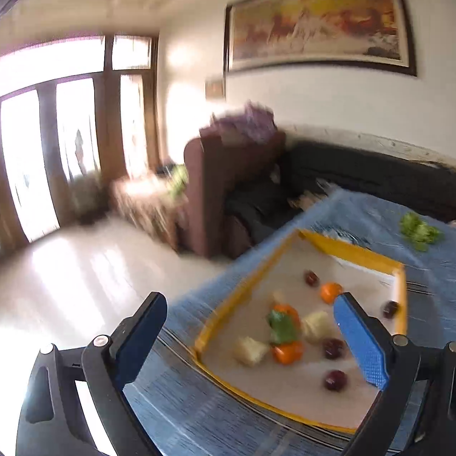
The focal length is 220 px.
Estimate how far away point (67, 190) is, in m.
2.004
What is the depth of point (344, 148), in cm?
150.0
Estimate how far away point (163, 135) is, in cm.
290.8
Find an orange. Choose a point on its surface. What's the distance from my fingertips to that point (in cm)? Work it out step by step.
Where the fingertips would meet: pixel (250, 289), depth ≈ 13.1 cm
Orange: pixel (330, 290), depth ≈ 30.7 cm
Ahead = object depth - fingertip depth = 30.7 - 13.1 = 17.6 cm
Right of the fingertips ≈ 12.0 cm
Down from the fingertips ≈ 5.4 cm
Straight-line distance = √(ahead² + right² + down²) = √(17.6² + 12.0² + 5.4²) = 22.0 cm
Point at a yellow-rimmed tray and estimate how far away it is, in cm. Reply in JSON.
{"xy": [292, 390], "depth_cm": 19.4}
